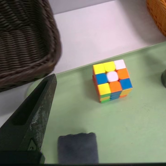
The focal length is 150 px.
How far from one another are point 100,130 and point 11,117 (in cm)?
21.1

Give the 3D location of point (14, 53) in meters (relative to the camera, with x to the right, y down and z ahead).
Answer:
(-0.144, -0.062, 0.333)

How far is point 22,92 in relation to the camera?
31.4 centimetres

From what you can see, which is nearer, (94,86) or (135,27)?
(94,86)

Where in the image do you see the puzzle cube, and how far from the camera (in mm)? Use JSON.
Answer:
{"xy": [112, 79], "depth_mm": 244}

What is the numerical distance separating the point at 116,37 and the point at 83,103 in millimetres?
175

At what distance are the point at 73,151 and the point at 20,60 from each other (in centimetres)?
21.7

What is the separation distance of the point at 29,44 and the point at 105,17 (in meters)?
0.193

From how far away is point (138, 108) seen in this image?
27.8 centimetres

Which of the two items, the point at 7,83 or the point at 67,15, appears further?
the point at 67,15

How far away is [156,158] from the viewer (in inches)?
9.56

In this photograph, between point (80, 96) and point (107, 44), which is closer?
point (80, 96)

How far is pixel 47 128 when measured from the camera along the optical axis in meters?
0.281

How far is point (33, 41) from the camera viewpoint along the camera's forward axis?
0.341 metres

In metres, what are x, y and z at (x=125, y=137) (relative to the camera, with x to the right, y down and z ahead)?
(0.077, 0.098, 0.262)

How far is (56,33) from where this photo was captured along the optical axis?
0.764 feet

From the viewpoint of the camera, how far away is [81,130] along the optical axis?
0.898 feet

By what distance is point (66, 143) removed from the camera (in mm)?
229
